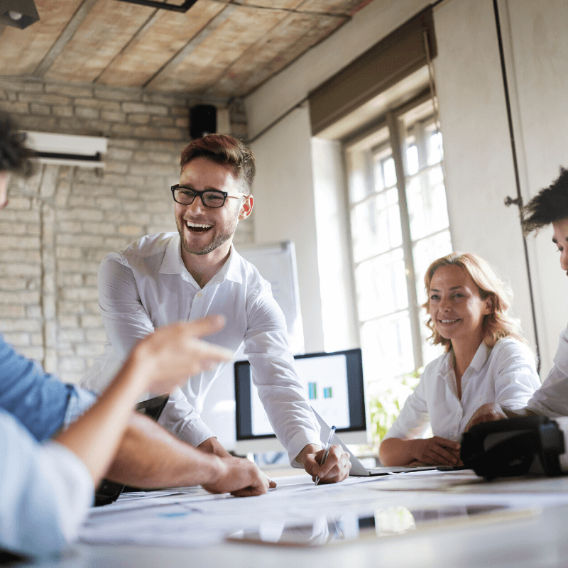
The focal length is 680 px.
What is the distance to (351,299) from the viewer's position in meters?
5.19

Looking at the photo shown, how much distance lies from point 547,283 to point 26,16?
294cm

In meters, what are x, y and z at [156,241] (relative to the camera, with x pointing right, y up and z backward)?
(-0.43, 0.14, -2.27)

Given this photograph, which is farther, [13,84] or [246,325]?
[13,84]

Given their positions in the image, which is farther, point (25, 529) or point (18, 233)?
point (18, 233)

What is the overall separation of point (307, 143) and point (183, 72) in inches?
46.4

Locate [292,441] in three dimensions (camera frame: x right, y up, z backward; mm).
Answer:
(23, -415, -1777)

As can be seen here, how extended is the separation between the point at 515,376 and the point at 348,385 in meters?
0.90

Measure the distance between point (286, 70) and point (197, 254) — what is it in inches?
145

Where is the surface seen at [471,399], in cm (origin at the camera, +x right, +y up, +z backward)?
(65, -40, -234)

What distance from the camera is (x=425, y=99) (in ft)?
14.8

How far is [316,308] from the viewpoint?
16.7ft

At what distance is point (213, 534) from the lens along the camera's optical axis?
0.76m

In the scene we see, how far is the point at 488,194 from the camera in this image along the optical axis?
3695 mm

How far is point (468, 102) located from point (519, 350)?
203cm

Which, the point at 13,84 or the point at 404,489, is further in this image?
the point at 13,84

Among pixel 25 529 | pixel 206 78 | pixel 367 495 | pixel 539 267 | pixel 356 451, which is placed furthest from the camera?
pixel 206 78

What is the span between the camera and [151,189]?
18.5 feet

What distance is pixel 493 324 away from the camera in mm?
2479

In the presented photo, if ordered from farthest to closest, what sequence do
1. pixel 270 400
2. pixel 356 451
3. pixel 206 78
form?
pixel 206 78
pixel 356 451
pixel 270 400

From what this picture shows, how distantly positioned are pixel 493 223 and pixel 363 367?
127 cm

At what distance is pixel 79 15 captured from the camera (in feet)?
14.7

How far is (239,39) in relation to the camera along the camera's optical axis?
16.3 feet
